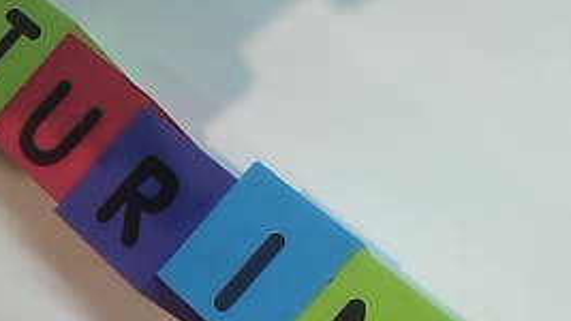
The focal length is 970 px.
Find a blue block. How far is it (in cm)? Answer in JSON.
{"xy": [264, 255], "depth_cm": 30.9}
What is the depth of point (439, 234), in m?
0.34
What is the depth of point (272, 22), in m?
0.40
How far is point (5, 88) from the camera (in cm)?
37.2
